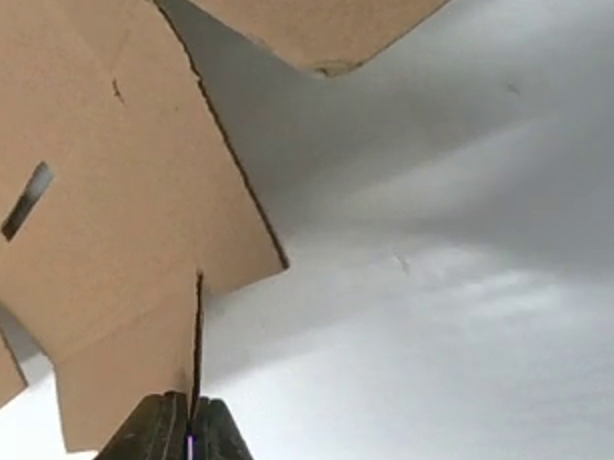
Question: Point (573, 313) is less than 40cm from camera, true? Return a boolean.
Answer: True

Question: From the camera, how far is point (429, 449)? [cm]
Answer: Roughly 19.9cm.

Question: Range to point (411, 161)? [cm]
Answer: It's 17.1cm away.

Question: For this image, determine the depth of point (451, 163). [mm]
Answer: The camera is 168mm from point (451, 163).

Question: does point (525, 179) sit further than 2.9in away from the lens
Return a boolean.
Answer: True

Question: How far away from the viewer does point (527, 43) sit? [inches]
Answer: I'd say 6.1in.

